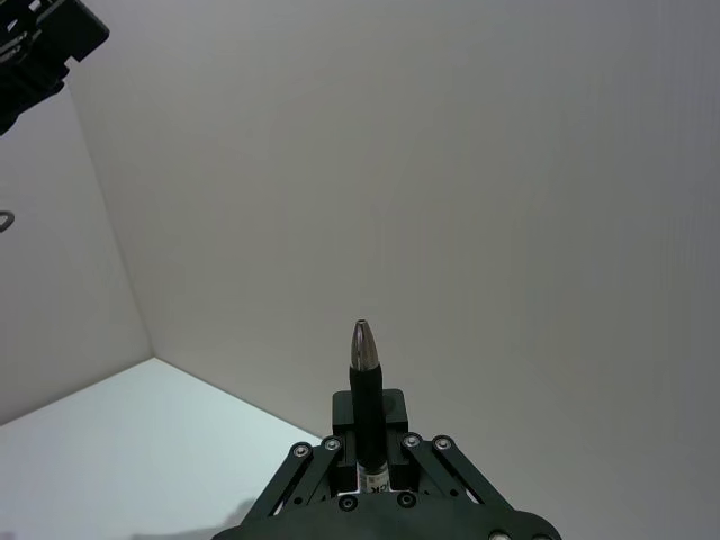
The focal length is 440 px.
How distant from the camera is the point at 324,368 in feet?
1.55

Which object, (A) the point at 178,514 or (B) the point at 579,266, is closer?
(B) the point at 579,266

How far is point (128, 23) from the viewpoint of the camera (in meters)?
0.50

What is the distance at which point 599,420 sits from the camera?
27.8cm

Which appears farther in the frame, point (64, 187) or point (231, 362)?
point (64, 187)

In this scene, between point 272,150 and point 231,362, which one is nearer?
point 272,150

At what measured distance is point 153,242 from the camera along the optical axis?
0.67 metres

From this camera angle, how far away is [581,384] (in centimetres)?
27.8

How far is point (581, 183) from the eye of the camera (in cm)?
23.8

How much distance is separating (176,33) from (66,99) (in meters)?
0.35

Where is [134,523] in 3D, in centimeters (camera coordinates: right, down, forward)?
(-22.7, 25.9, 44.7)

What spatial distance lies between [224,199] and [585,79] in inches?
14.79

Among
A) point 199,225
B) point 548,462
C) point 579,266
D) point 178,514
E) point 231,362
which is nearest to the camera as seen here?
point 579,266

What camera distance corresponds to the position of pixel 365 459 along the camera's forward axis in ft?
0.48

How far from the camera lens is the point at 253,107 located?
0.40 metres

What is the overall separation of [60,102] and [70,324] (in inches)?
13.86

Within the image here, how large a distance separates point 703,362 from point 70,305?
82.0 centimetres

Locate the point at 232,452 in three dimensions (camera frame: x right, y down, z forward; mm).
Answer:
(-147, 215, 519)

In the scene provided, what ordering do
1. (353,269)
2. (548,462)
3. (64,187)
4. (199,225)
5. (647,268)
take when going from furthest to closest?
(64,187)
(199,225)
(353,269)
(548,462)
(647,268)

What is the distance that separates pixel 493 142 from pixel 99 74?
575 millimetres

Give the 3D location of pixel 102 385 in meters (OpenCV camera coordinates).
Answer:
(-0.421, 0.190, 0.727)

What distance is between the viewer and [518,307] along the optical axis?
11.42 inches

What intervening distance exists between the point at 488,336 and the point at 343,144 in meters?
0.18
